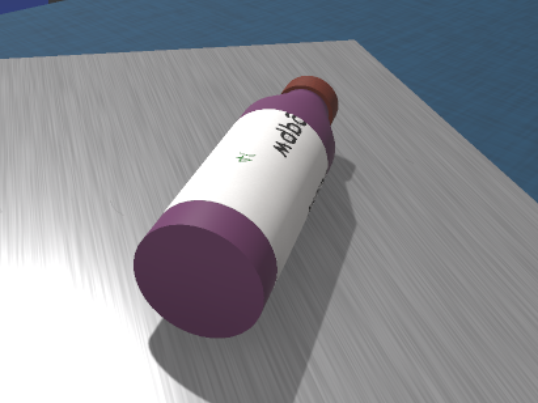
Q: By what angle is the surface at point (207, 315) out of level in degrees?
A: 90
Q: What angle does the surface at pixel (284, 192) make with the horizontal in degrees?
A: 47
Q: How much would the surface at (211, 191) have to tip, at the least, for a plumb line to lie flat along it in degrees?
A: 80
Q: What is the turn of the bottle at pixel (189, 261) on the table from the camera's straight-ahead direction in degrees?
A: 15
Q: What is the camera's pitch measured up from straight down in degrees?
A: 56
